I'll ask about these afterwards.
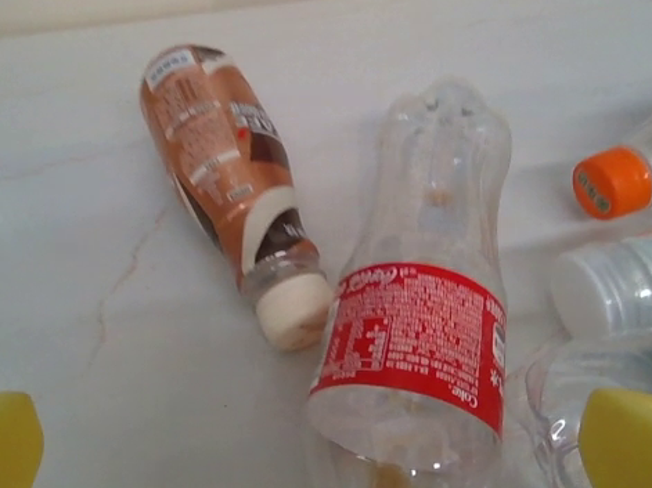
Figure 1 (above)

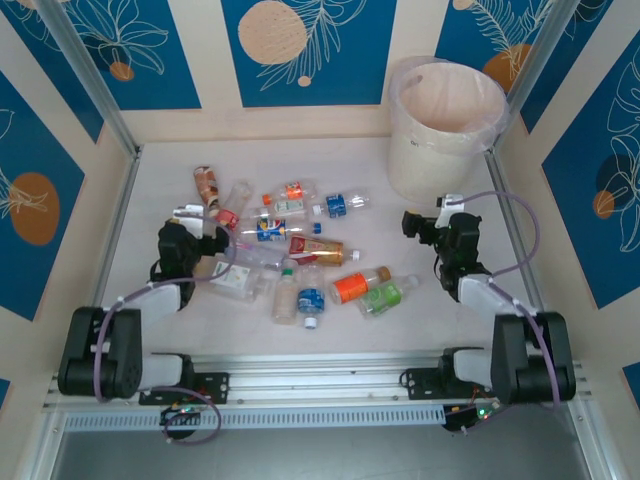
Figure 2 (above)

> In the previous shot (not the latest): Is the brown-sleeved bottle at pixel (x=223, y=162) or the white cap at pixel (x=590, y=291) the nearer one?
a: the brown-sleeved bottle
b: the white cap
b
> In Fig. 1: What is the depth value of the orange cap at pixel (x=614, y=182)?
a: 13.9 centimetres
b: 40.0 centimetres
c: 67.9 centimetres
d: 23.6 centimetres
d
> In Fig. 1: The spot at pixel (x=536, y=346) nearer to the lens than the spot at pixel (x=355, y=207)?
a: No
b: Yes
b
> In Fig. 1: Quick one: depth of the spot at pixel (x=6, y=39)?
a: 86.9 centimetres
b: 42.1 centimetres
b
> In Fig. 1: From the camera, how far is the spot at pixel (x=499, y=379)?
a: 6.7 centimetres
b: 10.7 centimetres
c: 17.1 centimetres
c
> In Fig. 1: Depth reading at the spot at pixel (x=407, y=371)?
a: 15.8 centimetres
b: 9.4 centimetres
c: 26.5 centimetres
a
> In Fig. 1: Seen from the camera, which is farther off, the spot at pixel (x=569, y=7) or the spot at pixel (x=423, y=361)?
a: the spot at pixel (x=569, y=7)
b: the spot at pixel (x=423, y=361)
a
